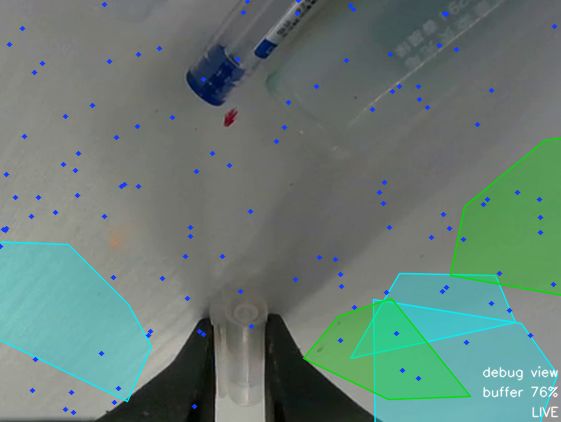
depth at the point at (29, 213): 11.3 centimetres
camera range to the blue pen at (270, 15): 9.0 centimetres
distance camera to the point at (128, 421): 7.5 centimetres
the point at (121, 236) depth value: 12.1 centimetres
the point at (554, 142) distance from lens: 12.0 centimetres
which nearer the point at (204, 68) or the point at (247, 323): the point at (204, 68)
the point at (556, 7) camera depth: 10.1 centimetres
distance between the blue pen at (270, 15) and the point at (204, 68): 1.4 centimetres
